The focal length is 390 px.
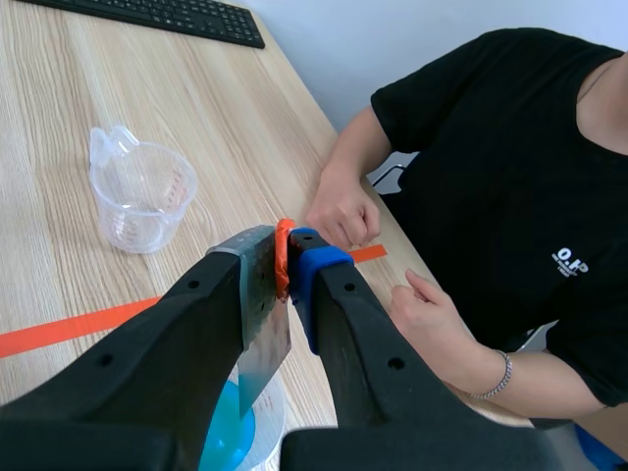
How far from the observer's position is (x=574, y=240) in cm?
48.1

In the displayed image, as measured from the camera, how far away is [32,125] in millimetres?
438

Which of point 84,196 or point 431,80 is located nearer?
point 84,196

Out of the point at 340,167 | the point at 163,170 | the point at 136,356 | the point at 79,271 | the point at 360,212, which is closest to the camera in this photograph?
the point at 136,356

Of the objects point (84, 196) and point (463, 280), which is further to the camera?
point (463, 280)

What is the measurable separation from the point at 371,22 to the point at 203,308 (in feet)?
2.896

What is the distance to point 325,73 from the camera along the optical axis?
3.002 ft

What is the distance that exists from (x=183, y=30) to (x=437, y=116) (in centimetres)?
47.0

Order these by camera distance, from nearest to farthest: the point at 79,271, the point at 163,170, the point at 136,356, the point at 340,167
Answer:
1. the point at 136,356
2. the point at 79,271
3. the point at 163,170
4. the point at 340,167

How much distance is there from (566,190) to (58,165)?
1.986ft

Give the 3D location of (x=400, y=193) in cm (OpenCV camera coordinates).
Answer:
(15.0, -7.4, 71.3)

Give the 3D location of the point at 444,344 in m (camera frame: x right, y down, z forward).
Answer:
(0.144, 0.129, 0.442)

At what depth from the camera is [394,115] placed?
2.095ft

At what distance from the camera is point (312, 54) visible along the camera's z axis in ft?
2.922

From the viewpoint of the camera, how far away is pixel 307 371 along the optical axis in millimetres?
414

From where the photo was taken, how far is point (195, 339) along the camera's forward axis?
81 millimetres

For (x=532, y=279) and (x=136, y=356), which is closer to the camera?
(x=136, y=356)

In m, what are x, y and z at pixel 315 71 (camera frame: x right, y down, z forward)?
(-0.011, -0.389, 0.916)

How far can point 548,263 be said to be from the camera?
50.7cm

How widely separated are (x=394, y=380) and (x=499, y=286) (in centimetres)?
56.0

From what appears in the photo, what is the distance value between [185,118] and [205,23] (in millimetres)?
277

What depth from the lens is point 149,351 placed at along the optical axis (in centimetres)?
6.6

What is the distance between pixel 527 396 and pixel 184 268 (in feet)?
1.456
